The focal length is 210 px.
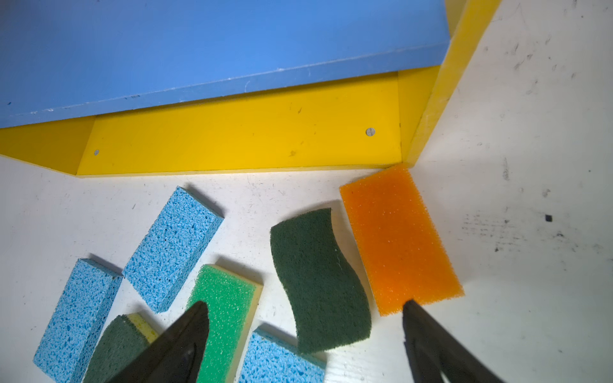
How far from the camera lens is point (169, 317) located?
0.252 meters

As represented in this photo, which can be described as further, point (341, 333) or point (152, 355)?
point (341, 333)

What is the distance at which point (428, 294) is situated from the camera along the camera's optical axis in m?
0.175

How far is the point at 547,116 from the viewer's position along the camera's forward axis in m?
0.204

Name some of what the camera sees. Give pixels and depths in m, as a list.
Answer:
- orange sponge (401, 238): 0.191 m
- bright green sponge (225, 308): 0.215 m
- dark-green wavy sponge (319, 282): 0.194 m
- white bench (530, 133): 0.204 m

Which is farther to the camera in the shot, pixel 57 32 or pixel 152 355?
pixel 57 32

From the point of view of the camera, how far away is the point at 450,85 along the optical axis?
11.6 centimetres

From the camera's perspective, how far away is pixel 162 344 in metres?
0.069

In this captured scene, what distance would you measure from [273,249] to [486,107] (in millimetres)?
258

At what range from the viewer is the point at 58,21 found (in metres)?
0.207

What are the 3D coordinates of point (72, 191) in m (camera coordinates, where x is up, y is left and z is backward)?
(-0.005, 0.389, -0.357)

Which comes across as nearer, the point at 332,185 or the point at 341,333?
the point at 341,333

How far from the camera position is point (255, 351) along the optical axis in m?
0.203

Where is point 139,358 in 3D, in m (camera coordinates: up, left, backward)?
(-0.047, 0.049, -0.063)

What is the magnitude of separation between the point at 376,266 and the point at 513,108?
20.2 cm

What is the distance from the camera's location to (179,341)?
2.88 inches

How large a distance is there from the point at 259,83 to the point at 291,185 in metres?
0.142

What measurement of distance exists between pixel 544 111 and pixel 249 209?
31.7cm
